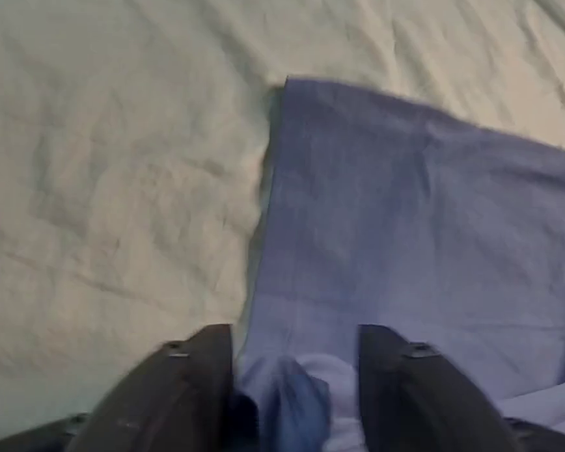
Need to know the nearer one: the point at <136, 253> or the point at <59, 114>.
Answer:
The point at <136, 253> is the nearer one.
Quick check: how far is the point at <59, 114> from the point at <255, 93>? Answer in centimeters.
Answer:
About 14.0 cm, straight-line.
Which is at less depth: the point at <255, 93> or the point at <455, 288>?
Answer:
The nearer one is the point at <455, 288>.
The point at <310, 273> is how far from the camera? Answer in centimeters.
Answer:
Roughly 19.1 cm from the viewpoint.
